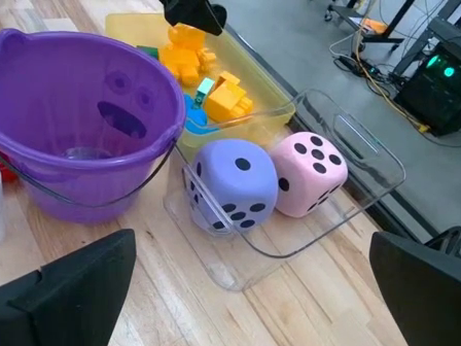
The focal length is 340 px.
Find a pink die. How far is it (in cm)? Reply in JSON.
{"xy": [309, 161], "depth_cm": 38.9}
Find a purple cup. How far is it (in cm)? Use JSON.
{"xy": [73, 101], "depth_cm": 35.2}
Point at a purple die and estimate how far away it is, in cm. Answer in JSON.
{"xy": [234, 165], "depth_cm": 34.4}
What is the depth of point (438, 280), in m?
0.08
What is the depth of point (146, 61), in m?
0.33
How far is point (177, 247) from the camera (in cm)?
36.4
